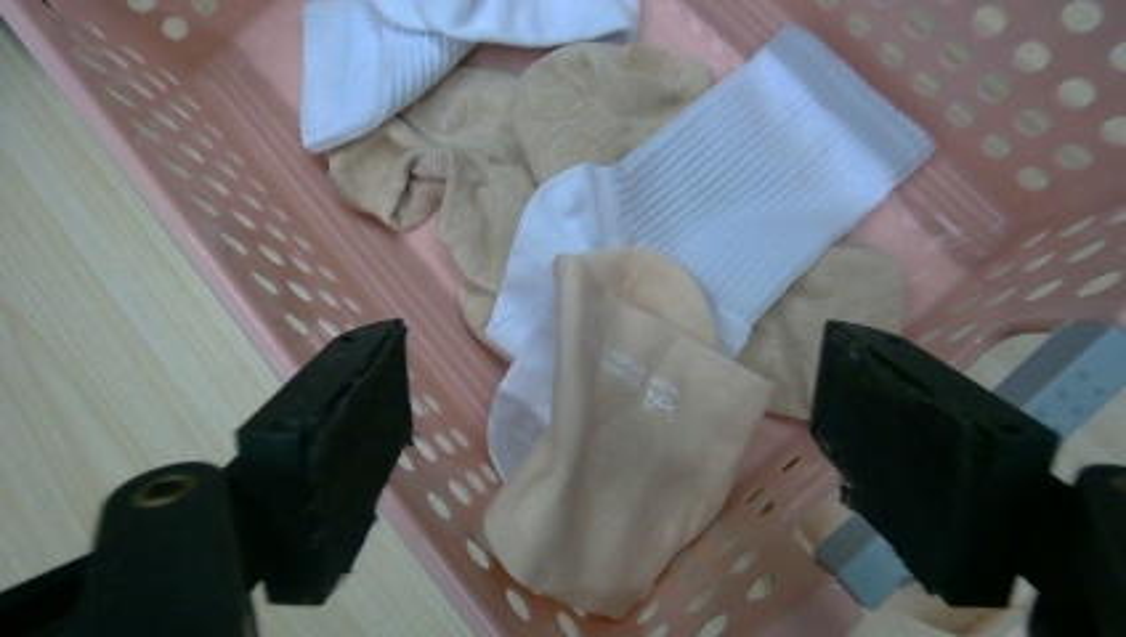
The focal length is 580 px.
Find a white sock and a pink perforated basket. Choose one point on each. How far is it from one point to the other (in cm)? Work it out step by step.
White sock: at (779, 157), depth ≈ 20.0 cm
Pink perforated basket: at (173, 72), depth ≈ 22.5 cm
Gap in the image plane ≈ 23.1 cm
Depth gap = 22.5 − 20.0 = 2.5 cm
Distance = √(gap in the image plane² + depth gap²) = √(23.1² + 2.5²) = 23.2 cm
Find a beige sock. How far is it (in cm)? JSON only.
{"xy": [612, 497], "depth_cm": 15.6}
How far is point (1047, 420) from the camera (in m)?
0.12
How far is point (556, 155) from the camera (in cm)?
19.8
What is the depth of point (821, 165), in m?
0.20
